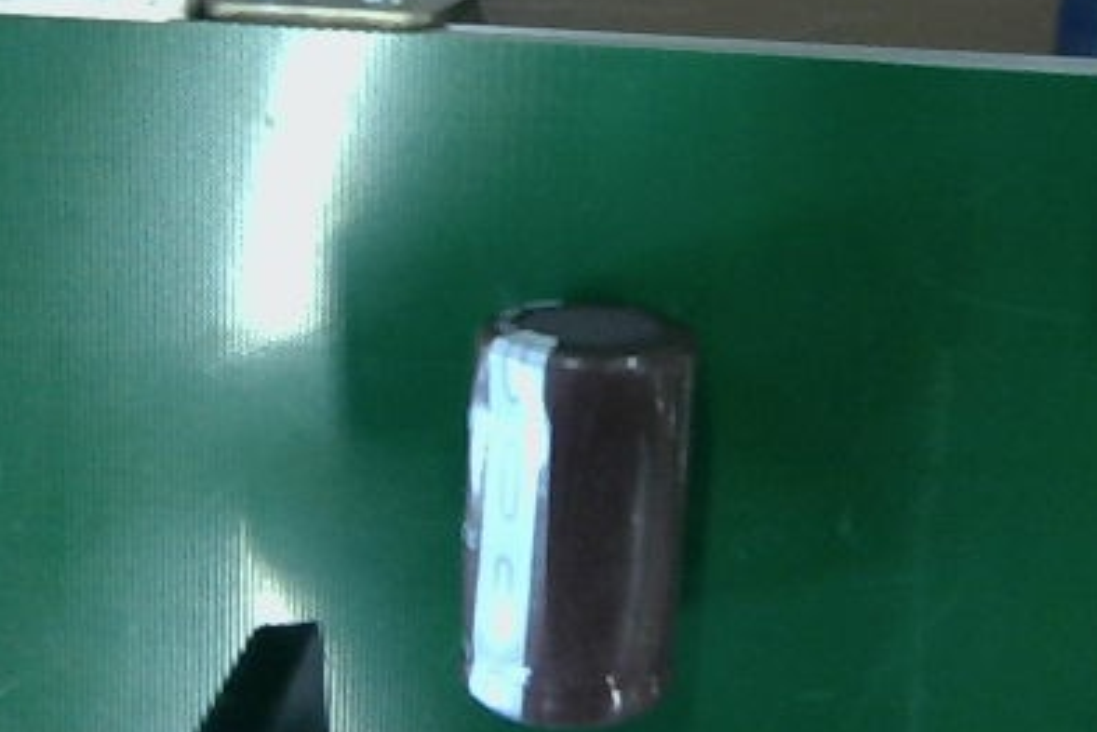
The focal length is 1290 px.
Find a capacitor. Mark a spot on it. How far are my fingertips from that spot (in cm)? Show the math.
Where the fingertips would meet: at (707, 647), depth ≈ 16.0 cm
Capacitor: at (584, 386), depth ≈ 17.9 cm
Ahead = object depth - fingertip depth = 17.9 - 16.0 = 1.9 cm
Right of the fingertips ≈ -1.6 cm
Down from the fingertips ≈ -2.9 cm
Distance = √(ahead² + right² + down²) = √(1.9² + (-1.6)² + (-2.9)²) = 3.8 cm
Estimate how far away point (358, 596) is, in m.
0.199
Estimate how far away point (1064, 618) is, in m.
0.202
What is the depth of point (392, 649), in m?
0.200
